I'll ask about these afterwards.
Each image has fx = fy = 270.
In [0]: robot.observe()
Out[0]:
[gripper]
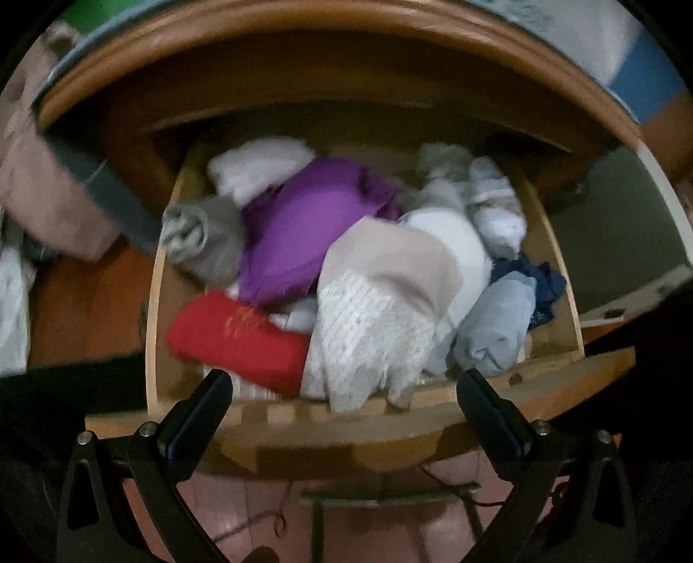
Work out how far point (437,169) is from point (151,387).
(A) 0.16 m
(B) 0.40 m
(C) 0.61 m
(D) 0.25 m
B

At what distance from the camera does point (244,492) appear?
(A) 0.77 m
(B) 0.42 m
B

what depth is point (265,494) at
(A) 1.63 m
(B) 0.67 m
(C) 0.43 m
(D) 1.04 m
C

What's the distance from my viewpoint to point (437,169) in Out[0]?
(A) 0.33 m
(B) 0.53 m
A

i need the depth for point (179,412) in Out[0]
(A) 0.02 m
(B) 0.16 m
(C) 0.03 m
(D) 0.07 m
D

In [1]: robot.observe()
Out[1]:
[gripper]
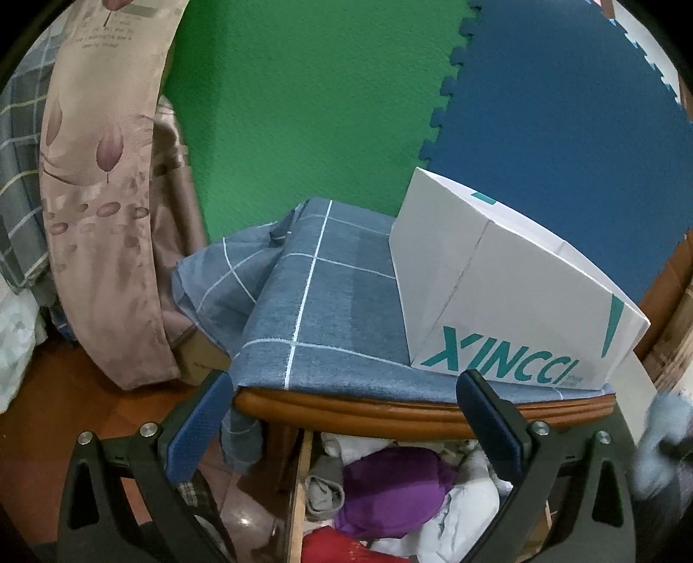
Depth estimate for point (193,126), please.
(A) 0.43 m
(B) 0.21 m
A

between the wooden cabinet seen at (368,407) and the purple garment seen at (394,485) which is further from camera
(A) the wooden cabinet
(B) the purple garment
B

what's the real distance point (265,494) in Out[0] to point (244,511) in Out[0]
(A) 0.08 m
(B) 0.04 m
A

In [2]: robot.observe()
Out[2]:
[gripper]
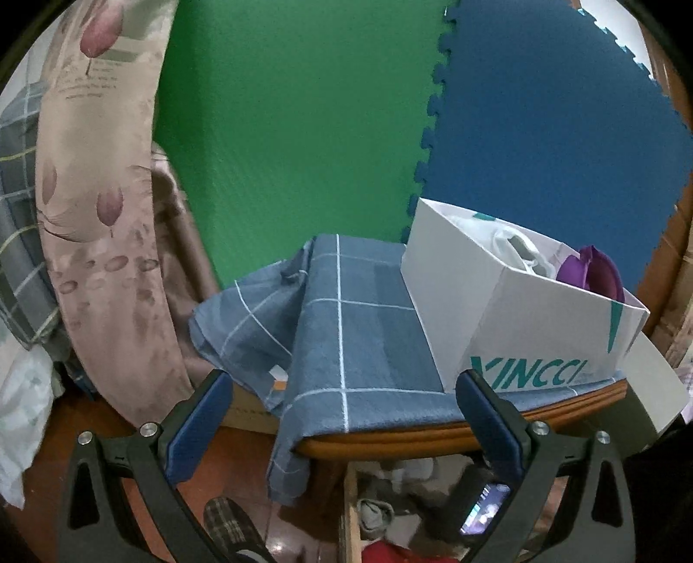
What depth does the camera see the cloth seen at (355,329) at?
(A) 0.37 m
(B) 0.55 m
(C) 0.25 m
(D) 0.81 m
C

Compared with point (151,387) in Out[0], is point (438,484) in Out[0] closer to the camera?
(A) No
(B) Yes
A

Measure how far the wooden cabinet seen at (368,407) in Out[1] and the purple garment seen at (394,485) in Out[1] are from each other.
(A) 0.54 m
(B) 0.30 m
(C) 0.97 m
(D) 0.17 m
D

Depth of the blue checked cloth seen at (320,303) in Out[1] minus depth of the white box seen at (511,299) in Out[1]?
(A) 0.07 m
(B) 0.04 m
A

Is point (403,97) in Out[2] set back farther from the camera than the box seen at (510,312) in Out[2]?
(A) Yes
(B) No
A

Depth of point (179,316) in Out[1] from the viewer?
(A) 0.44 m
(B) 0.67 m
A

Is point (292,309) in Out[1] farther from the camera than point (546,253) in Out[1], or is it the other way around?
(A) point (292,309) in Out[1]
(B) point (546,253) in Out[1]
A

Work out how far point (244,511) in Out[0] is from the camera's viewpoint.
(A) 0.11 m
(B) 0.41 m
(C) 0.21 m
B

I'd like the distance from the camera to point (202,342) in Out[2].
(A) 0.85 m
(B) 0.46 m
B

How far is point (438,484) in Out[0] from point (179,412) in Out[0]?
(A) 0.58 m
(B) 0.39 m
A

